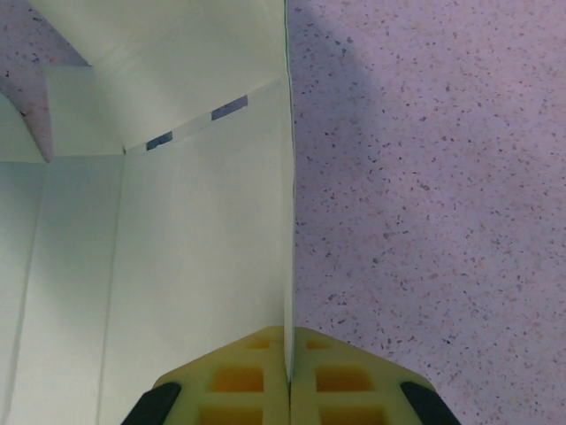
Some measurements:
Estimate how far the paper box at (178, 230) lies from the point at (301, 168) in the physical scene. Roughly is fine. Reply in plain English.
The real-world distance between the point at (301, 168) and the paper box at (178, 230) is approximately 9cm.

Say whether the point at (342, 148) is located less than 51cm from the camera that shot this. Return a boolean.
true

What's the depth of the paper box at (178, 230) in this frame? Roughly is fine. Reply in plain English.
Judging by eye, the paper box at (178, 230) is 14cm from the camera.

Which one's further back, the point at (320, 381) or the point at (247, 104)? Reply in plain English.
Out of the point at (320, 381) and the point at (247, 104), the one further from the camera is the point at (247, 104).

Tell me the distance from the camera to the point at (416, 198). Roughly is fine. Reply in plain English.
Judging by eye, the point at (416, 198) is 23cm from the camera.

